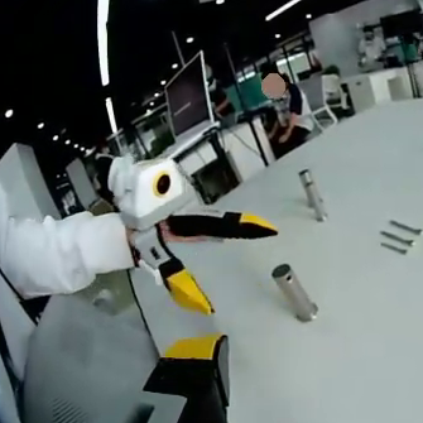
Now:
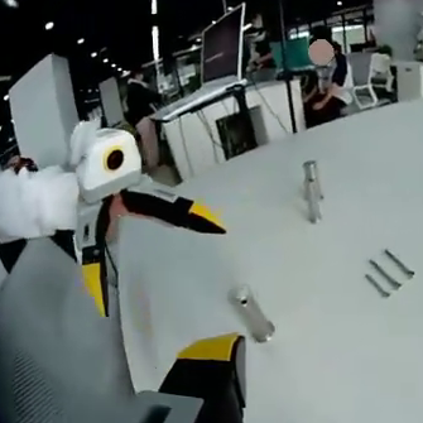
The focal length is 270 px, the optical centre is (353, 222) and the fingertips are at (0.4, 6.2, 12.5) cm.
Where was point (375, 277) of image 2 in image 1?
[389, 242]
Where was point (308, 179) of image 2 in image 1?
[307, 184]
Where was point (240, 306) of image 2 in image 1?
[285, 283]
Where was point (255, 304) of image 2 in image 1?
[298, 284]
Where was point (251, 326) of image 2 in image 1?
[296, 307]
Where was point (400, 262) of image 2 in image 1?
[406, 226]
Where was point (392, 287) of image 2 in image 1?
[406, 245]
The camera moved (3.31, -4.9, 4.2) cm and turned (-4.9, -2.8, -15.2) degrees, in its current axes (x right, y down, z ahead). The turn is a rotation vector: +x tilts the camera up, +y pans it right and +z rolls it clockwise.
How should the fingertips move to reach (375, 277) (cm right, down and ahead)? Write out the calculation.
Same point in image 1: (389, 242)
Lens distortion: small
With the camera's turn undone = (389, 242) rotated by (4.9, 2.8, 15.2) degrees = (399, 230)
Parallax in y = 230 - 277 = -47 px
Pixels from centre = 230 - 222 = 8 px
Depth = (focal length · move down - pixels from centre · move ahead) / parallax = (270 · (-4.9) - 8 · 4.2) / (-47) = (-1323 - 33.6) / (-47) = -1356.6 / (-47) = 28.9 cm
Right of the camera = (x - centre x) · depth / focal length = (375 - 353) · 28.9 / 270 = 2.4 cm
Down from the camera = (y - centre y) · depth / focal length = (277 - 222) · 28.9 / 270 = 5.9 cm
From the fingertips = (right, down, depth) - fingertips = (2.4, 5.9, 28.9) - (0.4, 6.2, 12.5) = (2.0, -0.3, 16.4) cm
Between the fingers? no
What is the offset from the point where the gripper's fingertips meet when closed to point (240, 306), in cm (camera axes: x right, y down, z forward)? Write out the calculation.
Same point in image 1: (285, 283)
Lens distortion: too large to triangulate
Depth ≈ 19.6 cm
Right of the camera ≈ -9.1 cm
Down from the camera ≈ 6.7 cm
From the fingertips = (right, down, depth) - fingertips = (-9.1, 6.7, 19.6) - (0.4, 6.2, 12.5) = (-9.5, 0.5, 7.1) cm
Between the fingers? no
